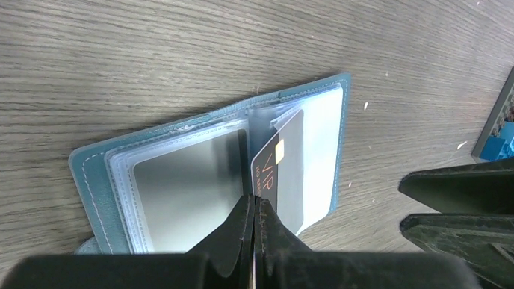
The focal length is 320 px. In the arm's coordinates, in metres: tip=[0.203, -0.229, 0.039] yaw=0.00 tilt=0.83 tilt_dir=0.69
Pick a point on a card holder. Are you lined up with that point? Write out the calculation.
Card holder: pixel (162, 178)
Where the gripper would land if it went straight down: (225, 188)
Gap right in the picture ≈ -0.032 m
Gap up in the picture ≈ 0.016 m
Picture right, in the arm's axes = (cos(yaw), sin(yaw)) = (cos(0.00), sin(0.00)) = (1.000, 0.000)
Picture up, in the arm's axes = (-sin(yaw), cos(yaw)) = (0.000, 1.000)
Move = gap right · picture right + gap up · picture up = -0.032 · (1.000, 0.000) + 0.016 · (0.000, 1.000) = (-0.032, 0.016) m
New position = tip + move = (0.203, -0.229) + (-0.032, 0.016) = (0.171, -0.213) m
Length of the move = √((-0.032)² + 0.016²) = 0.036 m
Lined up (within 0.02 m)? 0.036 ≥ 0.02, so no
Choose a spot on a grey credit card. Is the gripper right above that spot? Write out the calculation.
Grey credit card: pixel (277, 161)
Where the gripper would land if it went straight down: (225, 188)
Gap right in the picture ≈ 0.023 m
Gap up in the picture ≈ 0.014 m
Picture right, in the arm's axes = (cos(yaw), sin(yaw)) = (cos(0.00), sin(0.00)) = (1.000, 0.000)
Picture up, in the arm's axes = (-sin(yaw), cos(yaw)) = (0.000, 1.000)
Move = gap right · picture right + gap up · picture up = 0.023 · (1.000, 0.000) + 0.014 · (0.000, 1.000) = (0.023, 0.014) m
New position = tip + move = (0.203, -0.229) + (0.023, 0.014) = (0.226, -0.215) m
Length of the move = √(0.023² + 0.014²) = 0.027 m
Lined up (within 0.02 m)? 0.027 ≥ 0.02, so no
